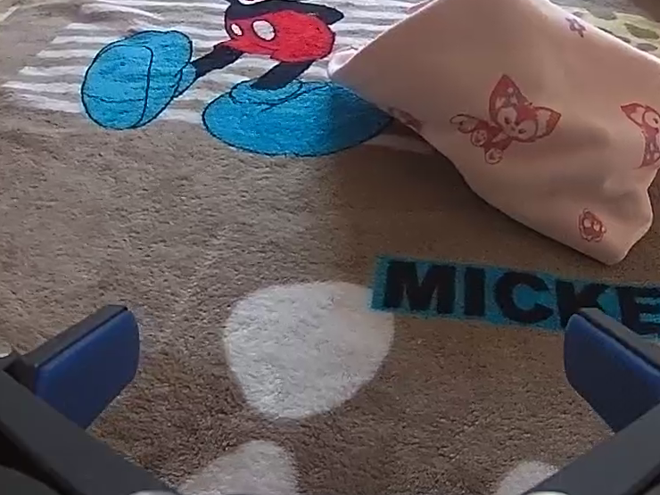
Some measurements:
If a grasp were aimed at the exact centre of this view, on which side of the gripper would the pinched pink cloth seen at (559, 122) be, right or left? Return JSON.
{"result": "right"}
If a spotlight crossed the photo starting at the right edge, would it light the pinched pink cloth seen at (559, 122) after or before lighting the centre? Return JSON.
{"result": "before"}
